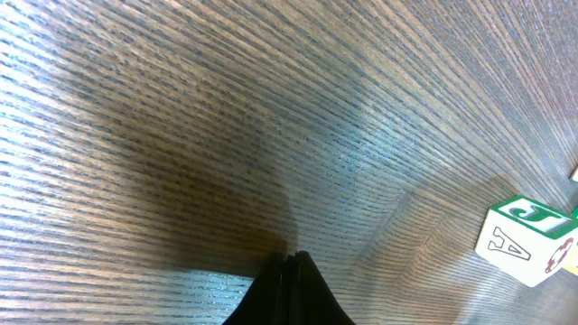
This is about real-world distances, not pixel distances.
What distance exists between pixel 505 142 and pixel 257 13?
0.431ft

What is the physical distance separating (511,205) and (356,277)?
0.100m

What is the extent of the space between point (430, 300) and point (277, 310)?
0.139 metres

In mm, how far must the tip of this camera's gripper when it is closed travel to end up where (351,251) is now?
31

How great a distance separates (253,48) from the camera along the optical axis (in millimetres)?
67

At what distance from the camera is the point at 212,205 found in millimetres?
78

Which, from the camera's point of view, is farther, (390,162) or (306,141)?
(390,162)

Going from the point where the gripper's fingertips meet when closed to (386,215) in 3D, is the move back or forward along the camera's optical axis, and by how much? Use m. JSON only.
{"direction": "forward", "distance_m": 0.020}

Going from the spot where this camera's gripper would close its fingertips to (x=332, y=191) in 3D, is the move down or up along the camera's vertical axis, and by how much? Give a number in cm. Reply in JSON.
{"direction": "up", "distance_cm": 2.4}

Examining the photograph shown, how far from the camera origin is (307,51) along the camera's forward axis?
7.3cm

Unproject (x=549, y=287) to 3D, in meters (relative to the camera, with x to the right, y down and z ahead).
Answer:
(0.262, 0.126, 0.294)

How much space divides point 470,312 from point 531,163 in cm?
12.1

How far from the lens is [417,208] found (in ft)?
0.406

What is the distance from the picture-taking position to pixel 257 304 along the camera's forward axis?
0.061 metres

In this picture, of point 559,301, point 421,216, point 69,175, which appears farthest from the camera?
point 559,301

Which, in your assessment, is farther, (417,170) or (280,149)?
(417,170)

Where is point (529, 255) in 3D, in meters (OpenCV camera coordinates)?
(0.116, 0.045, 0.141)

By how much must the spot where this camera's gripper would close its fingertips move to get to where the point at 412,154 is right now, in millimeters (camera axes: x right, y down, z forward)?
(46, -37, 13)

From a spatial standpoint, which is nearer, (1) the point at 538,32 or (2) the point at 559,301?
(1) the point at 538,32

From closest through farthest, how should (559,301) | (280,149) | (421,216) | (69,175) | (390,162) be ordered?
(69,175) < (280,149) < (390,162) < (421,216) < (559,301)

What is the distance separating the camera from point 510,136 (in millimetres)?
136

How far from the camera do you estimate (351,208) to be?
0.104 m

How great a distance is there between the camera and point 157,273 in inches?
3.09

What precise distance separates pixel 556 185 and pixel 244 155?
21.8 cm

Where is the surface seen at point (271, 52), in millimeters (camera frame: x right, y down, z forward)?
(-5, -26, 69)

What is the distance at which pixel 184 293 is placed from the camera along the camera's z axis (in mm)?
85
